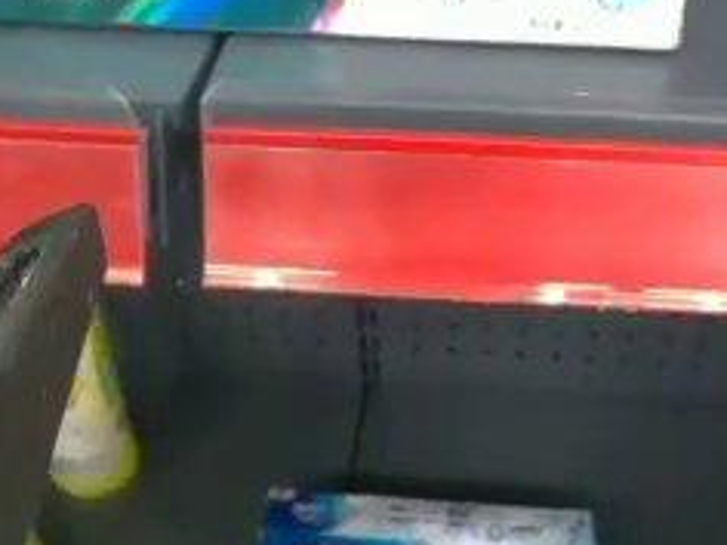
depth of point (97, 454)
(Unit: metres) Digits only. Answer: 0.645
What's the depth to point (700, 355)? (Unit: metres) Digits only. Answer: 0.701
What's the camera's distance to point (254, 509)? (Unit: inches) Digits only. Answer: 25.9
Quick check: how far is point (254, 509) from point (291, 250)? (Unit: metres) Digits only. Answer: 0.435
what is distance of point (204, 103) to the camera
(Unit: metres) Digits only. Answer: 0.254
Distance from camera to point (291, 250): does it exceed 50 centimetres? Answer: No
